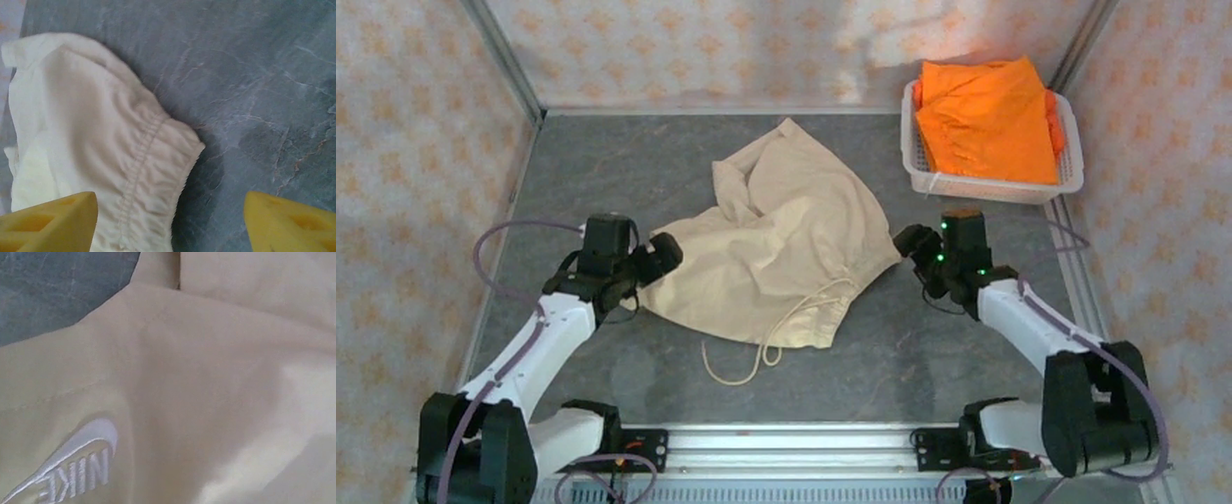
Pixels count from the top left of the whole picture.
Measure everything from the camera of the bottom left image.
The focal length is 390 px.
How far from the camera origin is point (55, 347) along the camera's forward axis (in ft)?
0.557

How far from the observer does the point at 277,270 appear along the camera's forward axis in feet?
0.655

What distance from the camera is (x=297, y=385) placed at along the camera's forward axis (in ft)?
0.549

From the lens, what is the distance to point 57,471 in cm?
15.5

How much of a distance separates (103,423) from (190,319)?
60 millimetres

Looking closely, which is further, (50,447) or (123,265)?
(123,265)

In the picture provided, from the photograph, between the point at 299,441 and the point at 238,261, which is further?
the point at 238,261

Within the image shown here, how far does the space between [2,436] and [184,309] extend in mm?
94

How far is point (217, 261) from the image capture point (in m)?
0.191

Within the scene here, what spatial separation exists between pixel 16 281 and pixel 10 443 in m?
0.070

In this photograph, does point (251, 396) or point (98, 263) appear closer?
point (251, 396)

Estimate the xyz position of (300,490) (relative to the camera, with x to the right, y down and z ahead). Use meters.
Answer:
(0.059, 0.050, 0.168)

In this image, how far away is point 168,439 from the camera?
0.525ft

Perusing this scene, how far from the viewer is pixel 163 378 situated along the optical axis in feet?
0.553

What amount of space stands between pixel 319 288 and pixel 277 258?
2.9 cm

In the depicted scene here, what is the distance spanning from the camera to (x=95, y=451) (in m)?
0.160

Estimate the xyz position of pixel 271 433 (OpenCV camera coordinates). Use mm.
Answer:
(44, 23, 161)

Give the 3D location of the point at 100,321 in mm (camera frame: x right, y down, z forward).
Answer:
(-30, -26, 177)

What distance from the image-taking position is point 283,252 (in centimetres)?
20.2

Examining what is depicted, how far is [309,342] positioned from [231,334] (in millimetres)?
39

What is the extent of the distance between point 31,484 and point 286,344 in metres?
0.124
